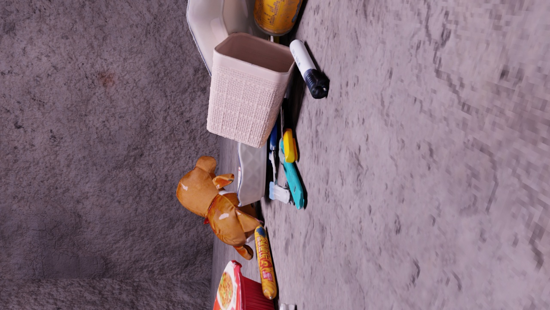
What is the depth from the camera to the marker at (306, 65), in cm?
42.1
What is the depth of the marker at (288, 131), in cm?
51.1
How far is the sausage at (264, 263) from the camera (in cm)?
61.0
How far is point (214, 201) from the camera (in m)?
0.706
